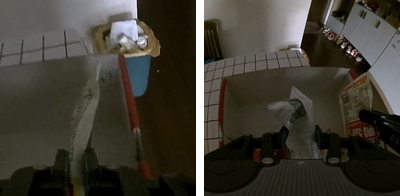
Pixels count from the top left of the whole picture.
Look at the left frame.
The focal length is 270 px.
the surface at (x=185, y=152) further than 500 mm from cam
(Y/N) Y
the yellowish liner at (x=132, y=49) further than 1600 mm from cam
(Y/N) N
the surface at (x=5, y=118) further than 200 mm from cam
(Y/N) Y
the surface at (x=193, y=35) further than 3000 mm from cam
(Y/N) N
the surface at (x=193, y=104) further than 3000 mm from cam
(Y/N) N
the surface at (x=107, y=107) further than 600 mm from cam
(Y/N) N
